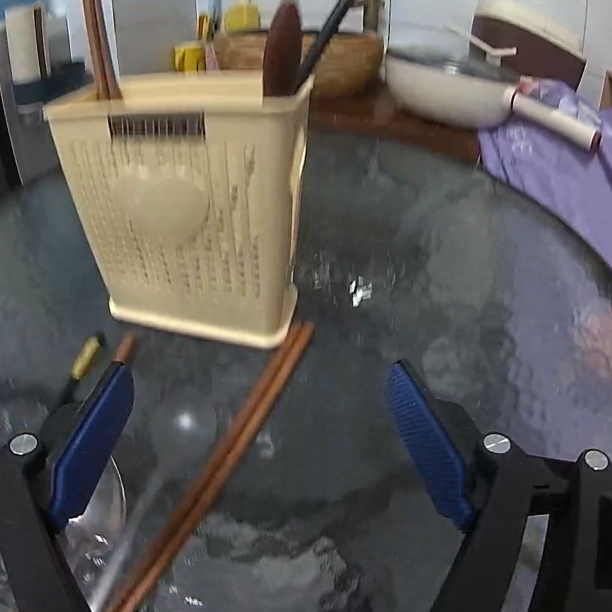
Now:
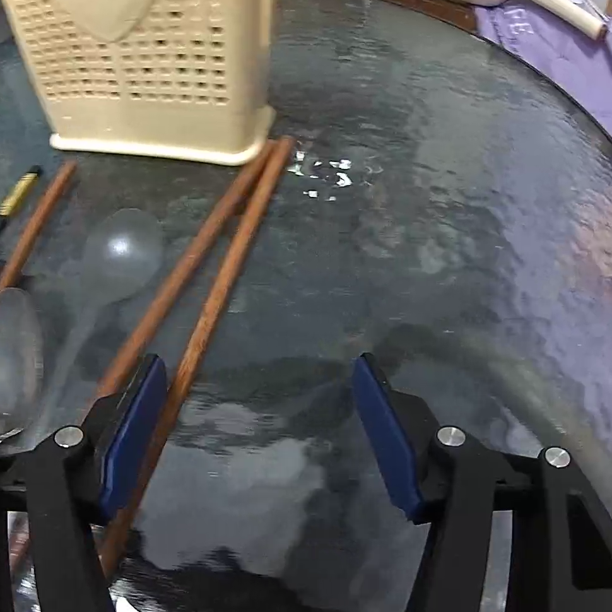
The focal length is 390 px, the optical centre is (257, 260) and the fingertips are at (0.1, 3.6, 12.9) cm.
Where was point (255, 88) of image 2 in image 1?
[284, 282]
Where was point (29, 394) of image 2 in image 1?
[115, 525]
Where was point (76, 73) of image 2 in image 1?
[134, 258]
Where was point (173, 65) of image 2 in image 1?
[219, 267]
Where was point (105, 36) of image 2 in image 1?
[162, 239]
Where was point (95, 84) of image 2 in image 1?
[152, 271]
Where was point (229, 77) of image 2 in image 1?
[265, 279]
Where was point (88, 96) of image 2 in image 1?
[145, 279]
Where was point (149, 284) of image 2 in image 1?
[208, 451]
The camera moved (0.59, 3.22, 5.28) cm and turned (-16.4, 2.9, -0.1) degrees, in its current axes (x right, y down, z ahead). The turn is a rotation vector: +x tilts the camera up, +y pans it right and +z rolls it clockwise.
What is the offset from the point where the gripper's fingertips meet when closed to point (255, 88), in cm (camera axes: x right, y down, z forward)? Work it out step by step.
Same point in image 1: (284, 282)
Lens distortion: too large to triangulate
Depth ≈ 17.8 cm
Right of the camera ≈ -0.1 cm
Down from the camera ≈ -8.4 cm
Offset = (right, down, depth) - fingertips = (-0.1, -8.4, 17.8) - (0.1, 3.6, 12.9) = (-0.2, -12.0, 4.9) cm
Would closing now pinch that exact spot? no
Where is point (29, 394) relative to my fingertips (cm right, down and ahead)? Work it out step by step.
Same point in image 1: (115, 525)
Lens distortion: large, but it mostly cancels out here
With the camera's turn undone = (115, 525) rotated by (16.4, -2.9, 0.1) degrees = (112, 388)
Shift in x = 112 - 29 = 83 px
Pixels from centre = 112 - 257 = -145 px
Depth = (focal length * move right - pixels from centre * move ahead) / shift = (390 * 0.59 - (-145) * 5.28) / 83 = (230.1 - (-765.6)) / 83 = 995.7 / 83 = 12.0 cm
Right of the camera ≈ -8.5 cm
Down from the camera ≈ 4.9 cm
Offset = (right, down, depth) - fingertips = (-8.5, 4.9, 12.0) - (0.1, 3.6, 12.9) = (-8.6, 1.3, -0.9) cm
Would closing now pinch that exact spot? no
